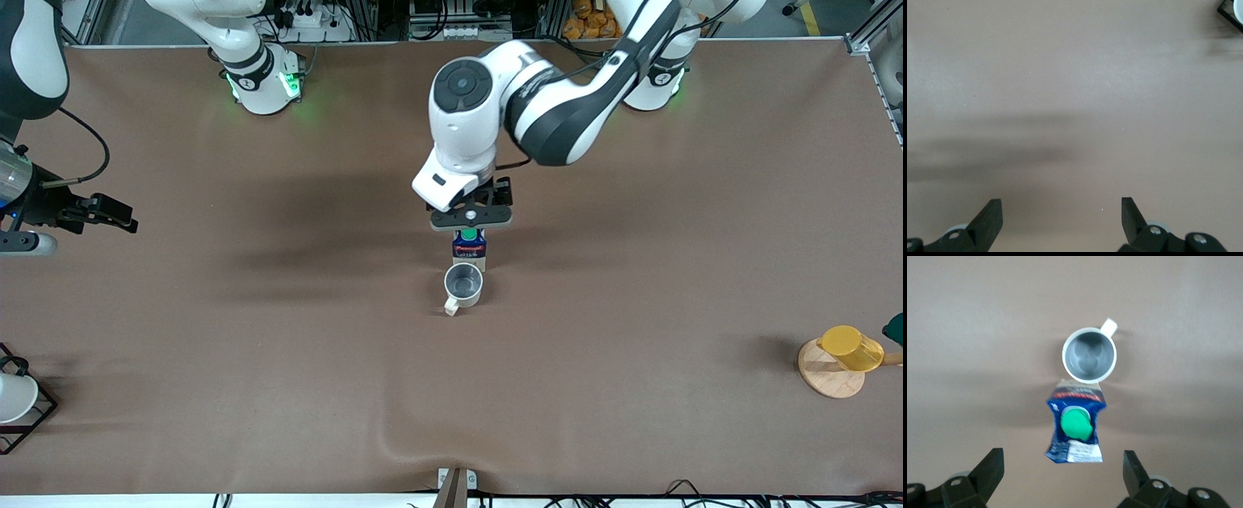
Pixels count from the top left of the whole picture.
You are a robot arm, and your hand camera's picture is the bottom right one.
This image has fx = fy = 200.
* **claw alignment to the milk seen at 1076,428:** 1.0 cm right / 0.5 cm up
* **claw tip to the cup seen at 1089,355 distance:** 27.0 cm
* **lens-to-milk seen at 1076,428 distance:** 23.7 cm
